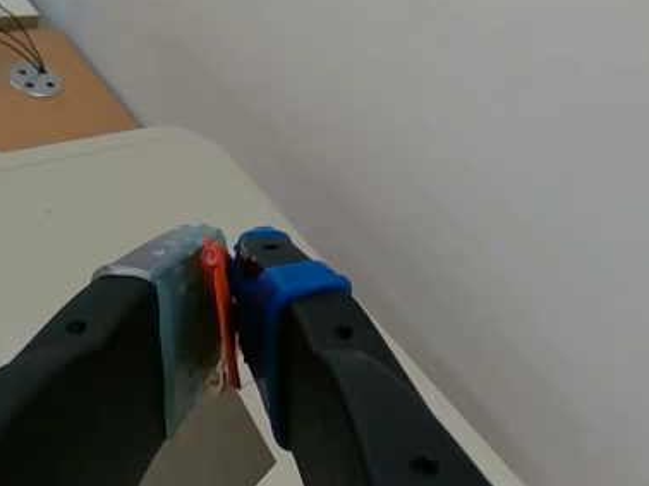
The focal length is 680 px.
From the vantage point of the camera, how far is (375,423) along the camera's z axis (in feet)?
0.237

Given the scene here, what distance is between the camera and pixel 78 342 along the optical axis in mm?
84

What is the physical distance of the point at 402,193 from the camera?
28.21 inches

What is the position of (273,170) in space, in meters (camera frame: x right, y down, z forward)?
(-0.063, -0.089, 0.832)

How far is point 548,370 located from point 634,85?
27.7 centimetres

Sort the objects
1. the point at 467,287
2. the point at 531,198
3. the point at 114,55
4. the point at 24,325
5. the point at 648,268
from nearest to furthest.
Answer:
1. the point at 24,325
2. the point at 648,268
3. the point at 531,198
4. the point at 467,287
5. the point at 114,55

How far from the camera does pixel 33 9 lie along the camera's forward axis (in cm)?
104.9

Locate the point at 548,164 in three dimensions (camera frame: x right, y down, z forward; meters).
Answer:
(0.198, -0.070, 0.604)

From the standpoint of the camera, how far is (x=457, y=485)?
64 mm

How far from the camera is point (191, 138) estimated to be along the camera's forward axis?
25.93 inches

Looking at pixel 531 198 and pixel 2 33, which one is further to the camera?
pixel 2 33

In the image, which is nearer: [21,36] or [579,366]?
[579,366]

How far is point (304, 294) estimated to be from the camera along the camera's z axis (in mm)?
102

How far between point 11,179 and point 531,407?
0.530 metres

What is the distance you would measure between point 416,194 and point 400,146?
0.172 ft

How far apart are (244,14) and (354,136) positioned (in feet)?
0.678

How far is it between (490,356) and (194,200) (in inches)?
13.39

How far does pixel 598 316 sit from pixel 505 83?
22.5cm

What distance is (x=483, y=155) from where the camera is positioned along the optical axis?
25.32 inches

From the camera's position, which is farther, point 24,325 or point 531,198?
point 531,198

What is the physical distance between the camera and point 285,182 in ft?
2.704

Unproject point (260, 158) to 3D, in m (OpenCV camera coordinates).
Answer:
(-0.081, -0.105, 0.840)

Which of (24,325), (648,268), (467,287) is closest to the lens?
(24,325)
